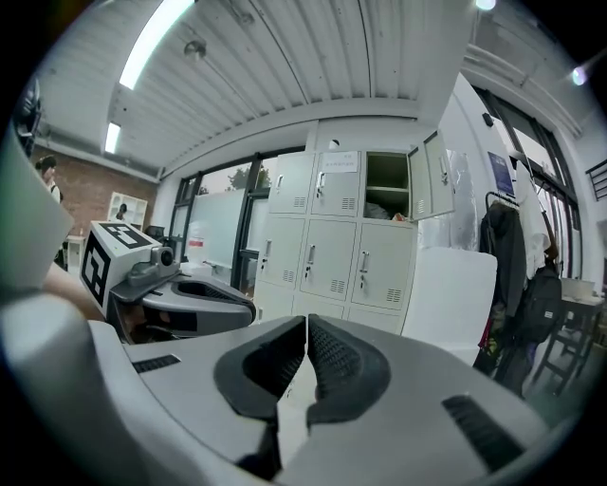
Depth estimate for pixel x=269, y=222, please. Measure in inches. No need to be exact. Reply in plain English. Looking through the camera, pixel x=269, y=222 is about 35 in away.
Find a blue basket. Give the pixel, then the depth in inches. I don't see a blue basket.
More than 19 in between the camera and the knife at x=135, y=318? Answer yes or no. I can't see the knife here.
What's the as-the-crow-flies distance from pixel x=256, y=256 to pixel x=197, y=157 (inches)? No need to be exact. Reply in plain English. The direct distance between pixel x=256, y=256 and pixel x=197, y=157 works out to 96 in.
